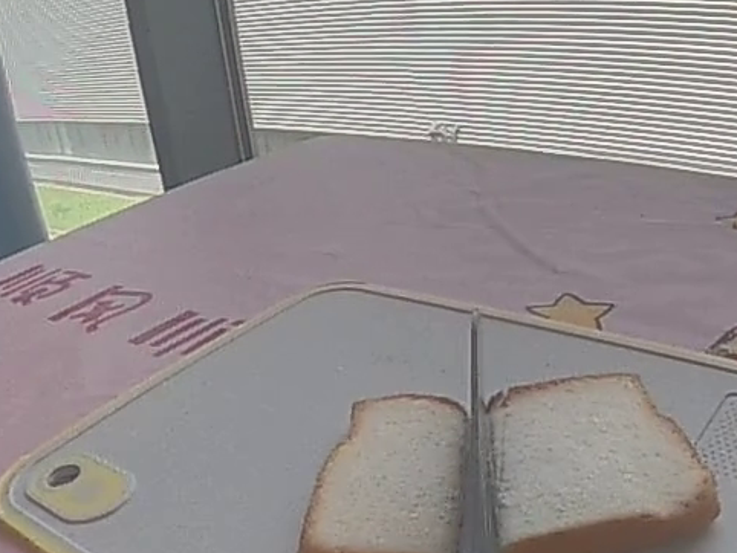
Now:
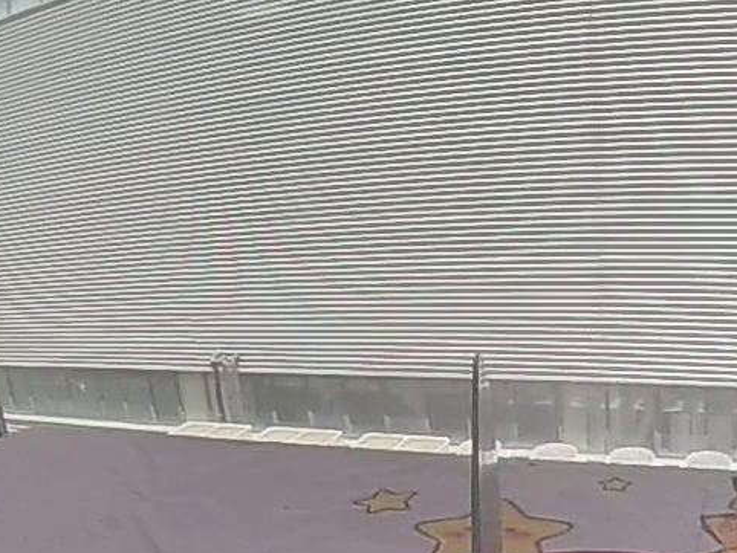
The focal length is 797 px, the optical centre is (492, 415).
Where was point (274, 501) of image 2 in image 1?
[628, 211]
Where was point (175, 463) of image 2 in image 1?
[504, 170]
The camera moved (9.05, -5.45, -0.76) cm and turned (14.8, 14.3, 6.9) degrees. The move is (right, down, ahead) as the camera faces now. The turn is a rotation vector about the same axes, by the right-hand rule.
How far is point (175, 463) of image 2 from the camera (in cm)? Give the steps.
Same point in image 1: (504, 170)
Lens distortion: too large to triangulate
Depth ≈ 56.4 cm
